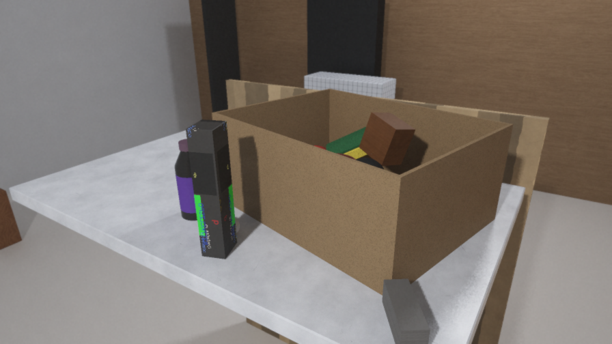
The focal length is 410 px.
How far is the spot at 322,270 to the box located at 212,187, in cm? 19.2
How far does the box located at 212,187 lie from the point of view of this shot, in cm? 56.0
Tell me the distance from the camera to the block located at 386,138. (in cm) 64.4
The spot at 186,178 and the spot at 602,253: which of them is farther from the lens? spot at 602,253
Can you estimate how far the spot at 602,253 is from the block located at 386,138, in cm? 213.4
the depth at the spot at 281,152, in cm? 60.4
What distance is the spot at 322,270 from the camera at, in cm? 57.7
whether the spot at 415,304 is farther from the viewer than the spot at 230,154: nope
